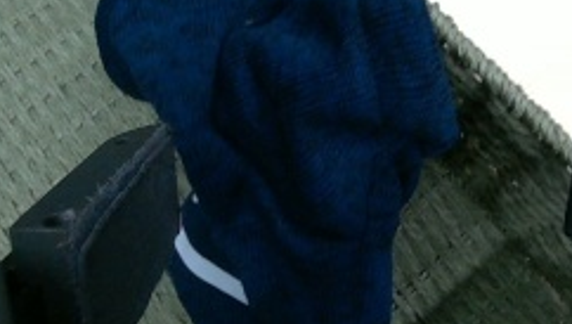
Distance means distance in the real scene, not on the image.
how far apart the spot at column 258, row 50 and the spot at column 13, row 93
Answer in a sentence.
Answer:
The segment joining the spot at column 258, row 50 and the spot at column 13, row 93 has a length of 8.2 inches.
which of the spot at column 485, row 162 and the spot at column 221, row 209 does the camera see from farther away
Answer in a sentence.
Answer:
Of the pair the spot at column 485, row 162 and the spot at column 221, row 209, the one farther out is the spot at column 485, row 162.
how far away is the spot at column 388, row 67 from the camera in this shot
Answer in a sentence.
Answer:
The scene depth at the spot at column 388, row 67 is 5.3 inches.
Judge whether the spot at column 258, row 50 lies more than 9.3 inches away from the camera.
Answer:
no
Which one's nearer, the spot at column 107, row 294 or the spot at column 502, row 79? Answer in a sentence.
Answer:
Comparing the spot at column 107, row 294 with the spot at column 502, row 79, the nearer to the camera is the spot at column 107, row 294.
Any idea how far the spot at column 107, row 294 is from the spot at column 485, row 162? Answer in a sentence.
Answer:
From the spot at column 107, row 294 to the spot at column 485, row 162 it is 6.8 inches.
I want to know how far the spot at column 388, row 67 is from the spot at column 221, row 209. Answer in a sentence.
Answer:
The distance separating the spot at column 388, row 67 and the spot at column 221, row 209 is roughly 2.8 inches.
If I'm looking through this camera, how far away is the spot at column 13, row 93? Answer in a sentence.
Answer:
In camera coordinates, the spot at column 13, row 93 has a depth of 11.7 inches.
